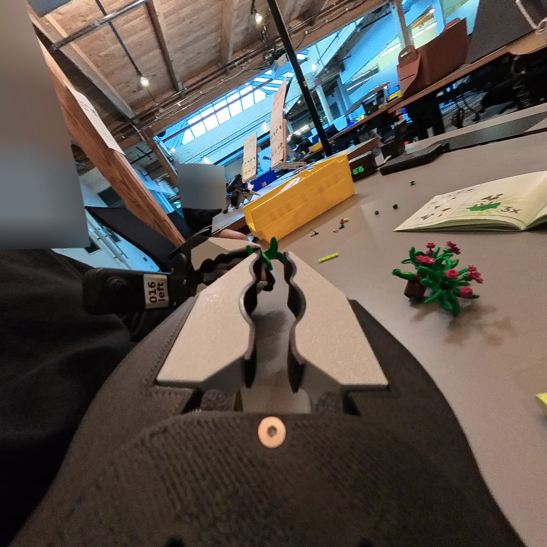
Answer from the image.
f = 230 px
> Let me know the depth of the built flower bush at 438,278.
7.0 inches.
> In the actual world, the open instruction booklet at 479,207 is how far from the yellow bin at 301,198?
14.7 inches.
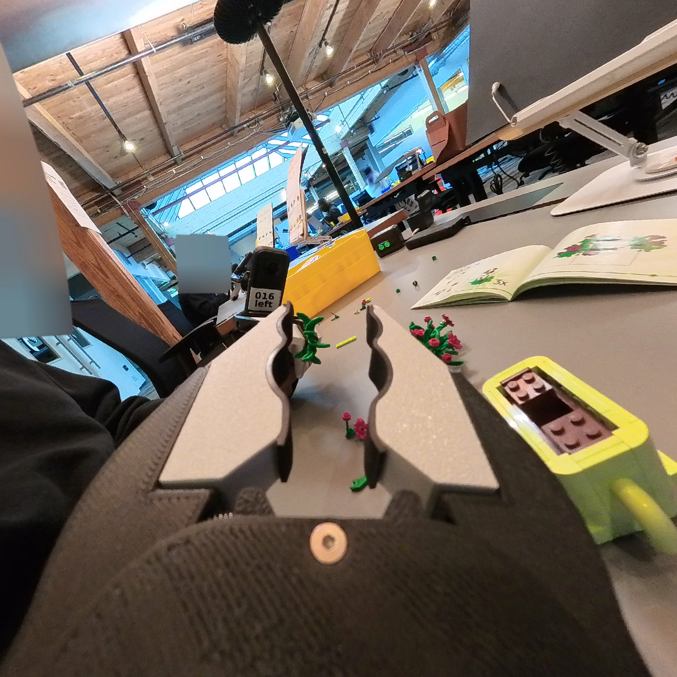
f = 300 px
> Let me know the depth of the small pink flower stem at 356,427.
9.5 inches.
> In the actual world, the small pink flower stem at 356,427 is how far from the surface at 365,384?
3.0 inches.
